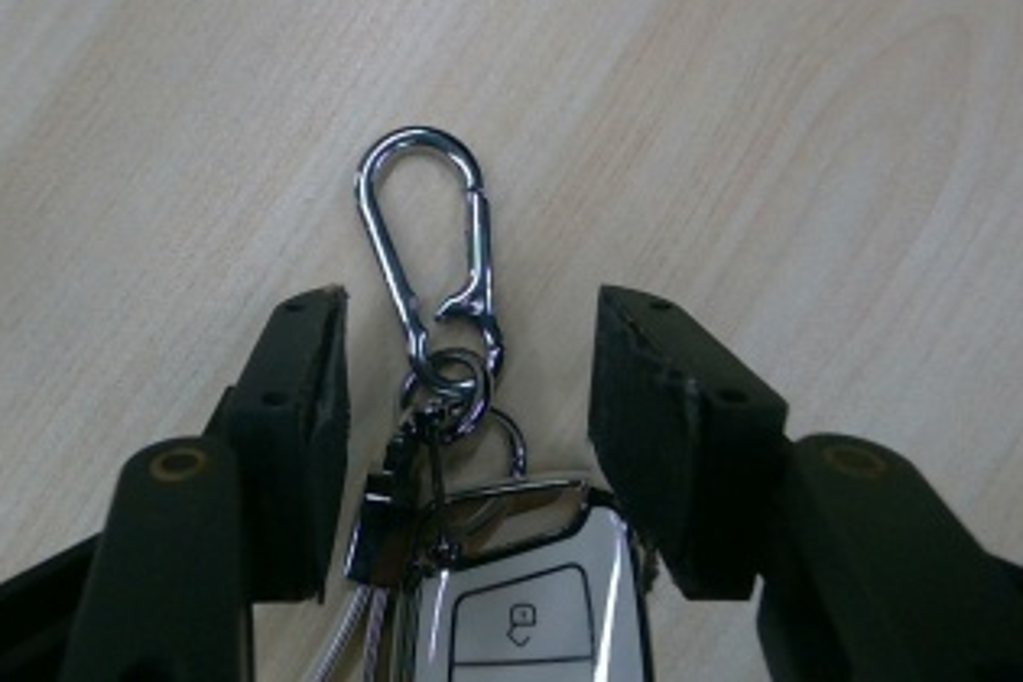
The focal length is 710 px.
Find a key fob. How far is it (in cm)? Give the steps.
Pixel: (524, 608)
Endpoints: (414, 581), (644, 581)
Span in pixels = 644 - 414 = 230 px
Actual span ≈ 3.4 cm
Depth = focal length × actual span / span in pixels = 710 × 3.4 / 230 = 10.5 cm
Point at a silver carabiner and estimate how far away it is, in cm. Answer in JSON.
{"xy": [466, 303], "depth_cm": 11.8}
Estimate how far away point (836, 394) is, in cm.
12.2
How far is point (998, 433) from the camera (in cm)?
12.2
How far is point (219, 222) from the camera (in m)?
0.12
